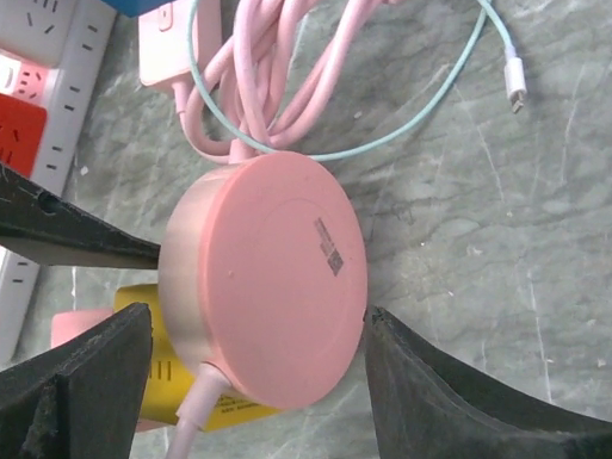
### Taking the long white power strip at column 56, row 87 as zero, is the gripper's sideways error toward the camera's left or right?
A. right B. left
A

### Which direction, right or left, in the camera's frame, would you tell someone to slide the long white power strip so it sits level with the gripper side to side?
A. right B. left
A

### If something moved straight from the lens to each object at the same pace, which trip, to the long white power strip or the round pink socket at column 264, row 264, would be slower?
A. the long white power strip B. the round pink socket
A

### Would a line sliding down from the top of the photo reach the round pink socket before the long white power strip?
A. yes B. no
B

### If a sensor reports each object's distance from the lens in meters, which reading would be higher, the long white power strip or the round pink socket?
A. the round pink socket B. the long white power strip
B

